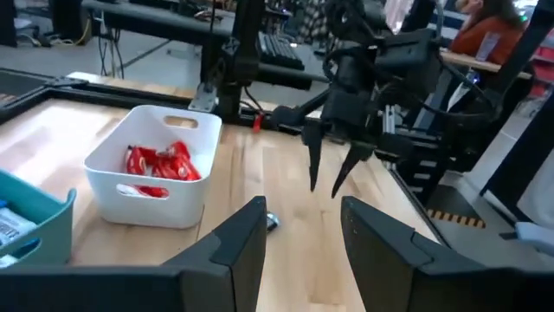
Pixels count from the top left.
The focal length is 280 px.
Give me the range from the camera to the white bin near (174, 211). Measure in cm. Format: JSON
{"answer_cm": 33.4}
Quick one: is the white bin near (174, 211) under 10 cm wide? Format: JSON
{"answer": false}
